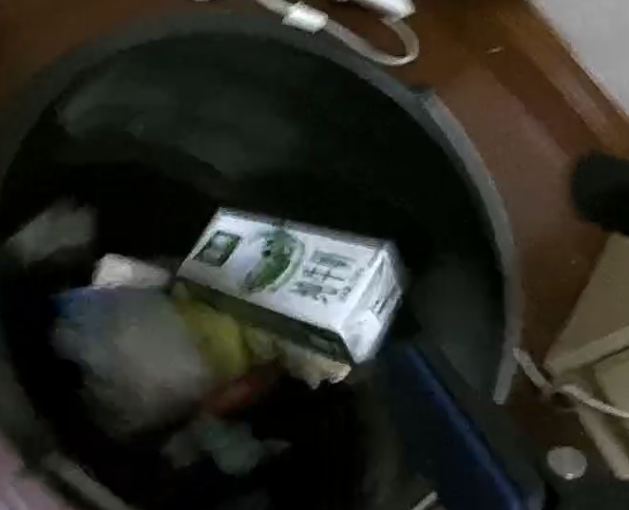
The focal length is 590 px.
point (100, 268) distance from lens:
15.4 in
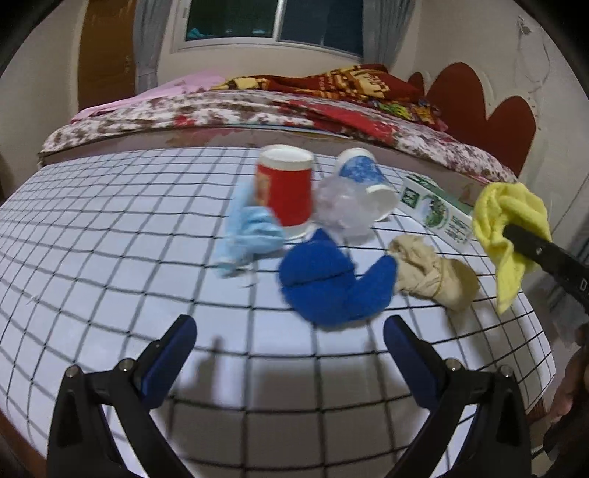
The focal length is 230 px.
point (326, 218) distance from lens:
8.8 in
